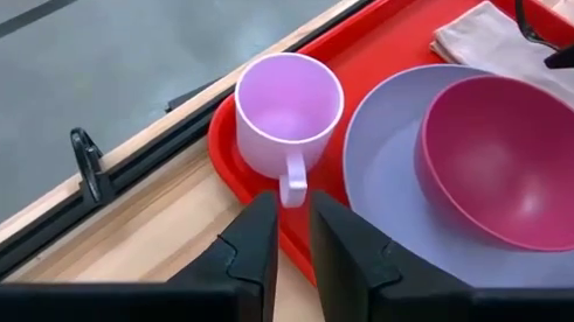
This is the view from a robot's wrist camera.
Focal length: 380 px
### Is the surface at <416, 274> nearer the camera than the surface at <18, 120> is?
Yes.

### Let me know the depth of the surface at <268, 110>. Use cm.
35.7

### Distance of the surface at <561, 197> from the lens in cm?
33.2

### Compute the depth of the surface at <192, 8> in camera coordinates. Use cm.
166.9

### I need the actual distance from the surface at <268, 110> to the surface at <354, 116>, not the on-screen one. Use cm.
8.2

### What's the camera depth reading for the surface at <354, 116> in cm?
36.4

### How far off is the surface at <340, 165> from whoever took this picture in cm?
38.2

